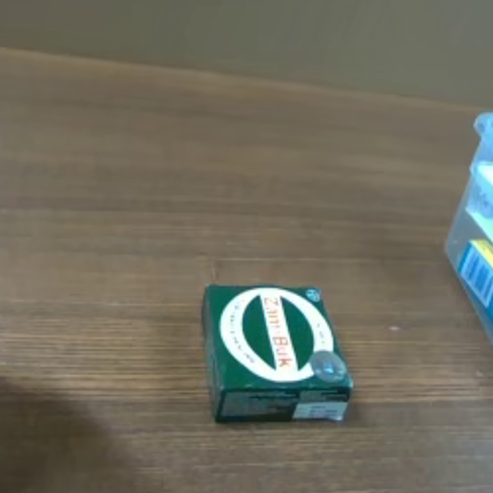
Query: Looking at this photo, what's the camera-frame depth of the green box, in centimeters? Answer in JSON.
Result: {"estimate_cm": 28.8}
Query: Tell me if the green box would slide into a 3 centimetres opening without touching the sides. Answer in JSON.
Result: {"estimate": false}
